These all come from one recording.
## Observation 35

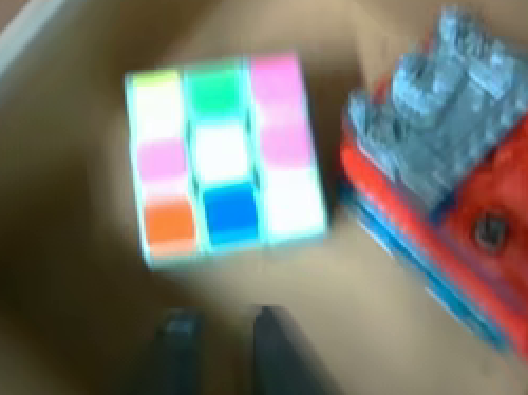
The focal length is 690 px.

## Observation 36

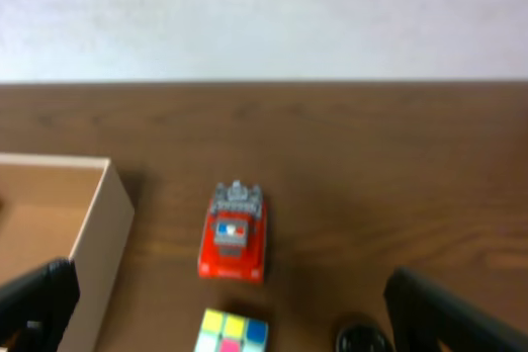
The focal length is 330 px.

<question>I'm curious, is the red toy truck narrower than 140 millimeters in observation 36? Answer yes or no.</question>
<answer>yes</answer>
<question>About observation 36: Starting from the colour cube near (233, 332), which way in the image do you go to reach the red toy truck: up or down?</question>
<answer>up</answer>
